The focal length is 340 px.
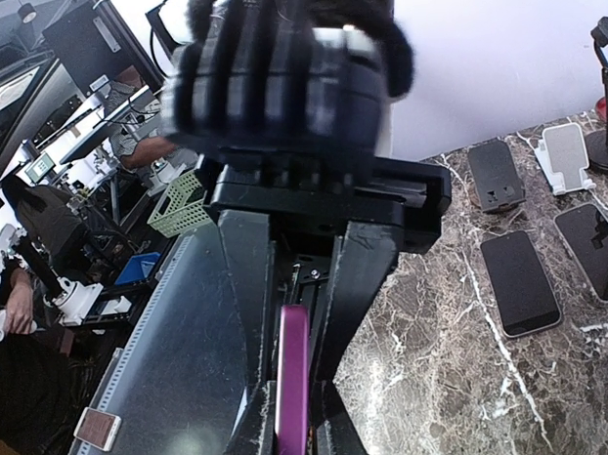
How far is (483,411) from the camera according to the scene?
0.868ft

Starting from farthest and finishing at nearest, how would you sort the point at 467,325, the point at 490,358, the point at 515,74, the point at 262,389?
the point at 515,74 → the point at 467,325 → the point at 490,358 → the point at 262,389

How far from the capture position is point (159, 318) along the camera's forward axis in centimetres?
65.4

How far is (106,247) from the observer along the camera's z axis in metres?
3.072

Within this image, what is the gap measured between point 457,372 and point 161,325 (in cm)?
56.1

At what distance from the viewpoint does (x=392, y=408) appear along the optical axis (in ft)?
1.040

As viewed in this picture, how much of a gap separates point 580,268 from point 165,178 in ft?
4.370

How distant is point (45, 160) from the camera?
2.626m

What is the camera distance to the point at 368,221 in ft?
0.360

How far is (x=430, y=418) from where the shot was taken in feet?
0.946

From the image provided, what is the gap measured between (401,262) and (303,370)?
0.412 m

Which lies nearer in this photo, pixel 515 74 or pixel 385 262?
pixel 385 262

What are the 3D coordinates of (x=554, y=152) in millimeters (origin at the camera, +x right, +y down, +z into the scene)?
(360, -106, 380)

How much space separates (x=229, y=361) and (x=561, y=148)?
23.05 inches

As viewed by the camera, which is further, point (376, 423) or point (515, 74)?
point (515, 74)

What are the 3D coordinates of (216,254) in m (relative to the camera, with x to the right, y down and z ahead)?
(-0.197, 0.061, 0.736)

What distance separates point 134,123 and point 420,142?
2.422 feet

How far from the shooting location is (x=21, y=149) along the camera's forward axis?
2527 mm

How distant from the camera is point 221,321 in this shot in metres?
0.554

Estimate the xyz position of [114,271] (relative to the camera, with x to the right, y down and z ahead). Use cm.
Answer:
(-176.0, 41.8, 276.9)

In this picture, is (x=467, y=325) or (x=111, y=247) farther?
(x=111, y=247)

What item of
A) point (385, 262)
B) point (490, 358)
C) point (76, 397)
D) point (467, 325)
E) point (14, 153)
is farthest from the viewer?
point (14, 153)

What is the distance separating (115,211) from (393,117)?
3.483m
